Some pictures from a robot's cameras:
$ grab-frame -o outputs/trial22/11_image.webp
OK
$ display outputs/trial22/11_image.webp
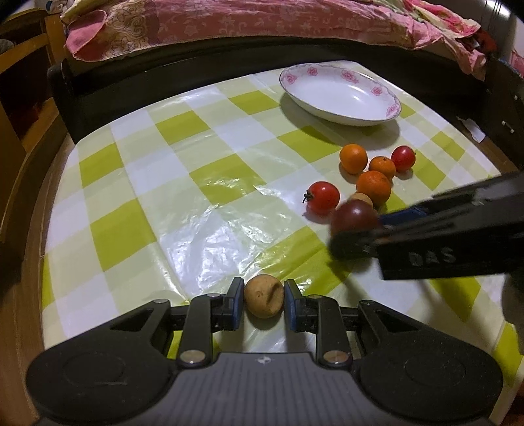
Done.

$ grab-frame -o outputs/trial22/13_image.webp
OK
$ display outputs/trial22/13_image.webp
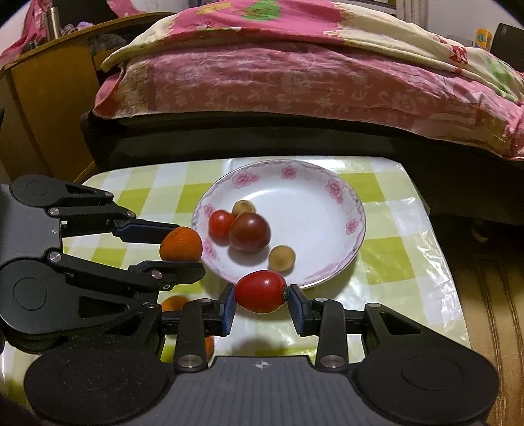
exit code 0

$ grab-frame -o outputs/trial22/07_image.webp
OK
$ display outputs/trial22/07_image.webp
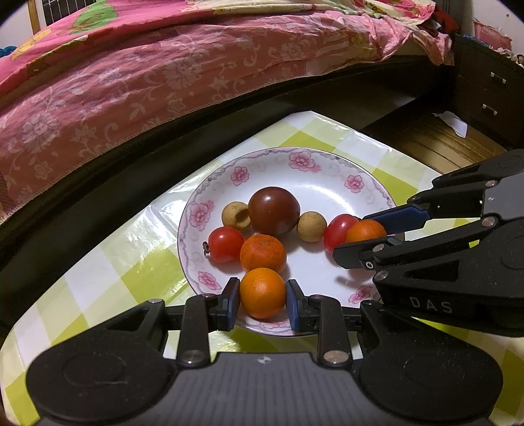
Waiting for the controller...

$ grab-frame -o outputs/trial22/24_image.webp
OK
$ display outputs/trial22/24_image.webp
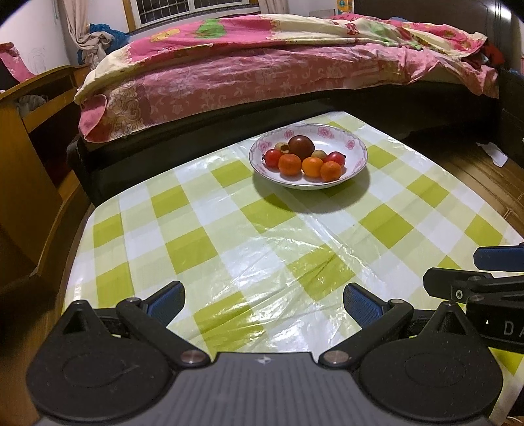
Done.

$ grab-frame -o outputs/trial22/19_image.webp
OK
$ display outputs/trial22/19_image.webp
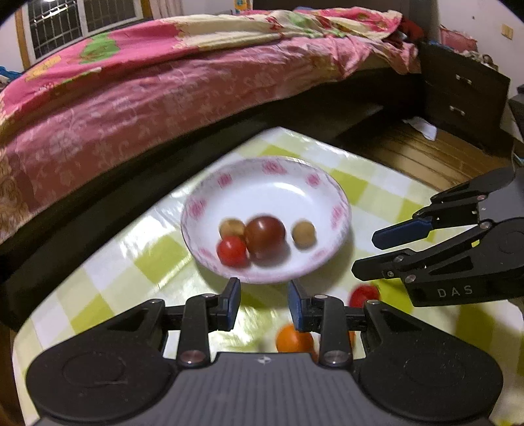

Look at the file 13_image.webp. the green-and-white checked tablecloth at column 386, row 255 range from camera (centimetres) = 24
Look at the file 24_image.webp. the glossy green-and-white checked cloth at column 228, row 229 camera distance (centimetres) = 31
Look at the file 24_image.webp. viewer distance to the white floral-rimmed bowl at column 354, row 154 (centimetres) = 36
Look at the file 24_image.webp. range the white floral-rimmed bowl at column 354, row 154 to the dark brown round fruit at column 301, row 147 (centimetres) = 9
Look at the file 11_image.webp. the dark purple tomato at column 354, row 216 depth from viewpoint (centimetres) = 16
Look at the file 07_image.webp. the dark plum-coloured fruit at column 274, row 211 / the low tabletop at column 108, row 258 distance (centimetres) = 17
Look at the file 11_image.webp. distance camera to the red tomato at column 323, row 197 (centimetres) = 20
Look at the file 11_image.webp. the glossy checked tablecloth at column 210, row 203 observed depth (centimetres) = 21
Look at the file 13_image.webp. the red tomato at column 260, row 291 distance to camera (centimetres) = 14
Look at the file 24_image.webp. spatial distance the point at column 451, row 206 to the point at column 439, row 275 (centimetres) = 24
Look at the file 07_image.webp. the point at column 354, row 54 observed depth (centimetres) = 34
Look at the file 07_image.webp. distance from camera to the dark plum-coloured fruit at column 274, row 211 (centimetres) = 19
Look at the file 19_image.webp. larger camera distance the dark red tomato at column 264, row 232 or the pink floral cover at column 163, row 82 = pink floral cover
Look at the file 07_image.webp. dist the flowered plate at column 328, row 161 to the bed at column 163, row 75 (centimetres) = 19
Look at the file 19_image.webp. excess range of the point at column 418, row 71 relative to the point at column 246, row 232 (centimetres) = 66
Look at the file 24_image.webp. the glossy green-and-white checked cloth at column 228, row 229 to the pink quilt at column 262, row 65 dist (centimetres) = 33
